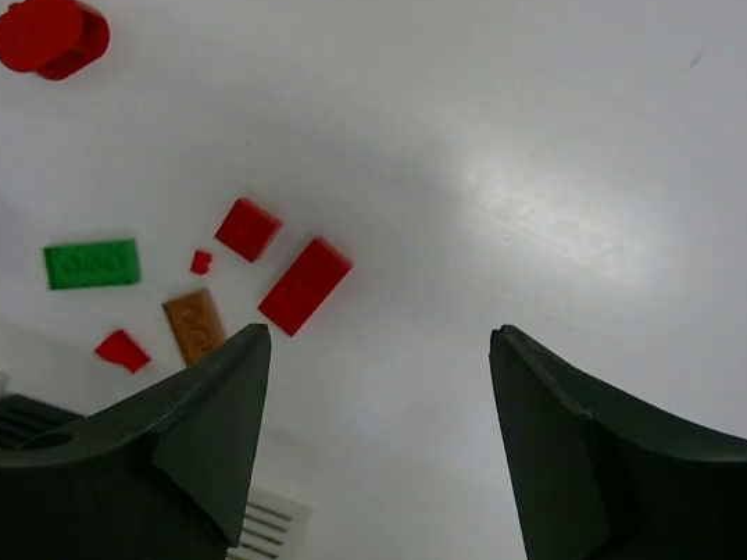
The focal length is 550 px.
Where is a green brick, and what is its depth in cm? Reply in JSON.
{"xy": [96, 263], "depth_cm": 37.9}
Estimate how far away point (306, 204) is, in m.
0.37
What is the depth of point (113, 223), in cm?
38.4
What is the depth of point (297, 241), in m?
0.38
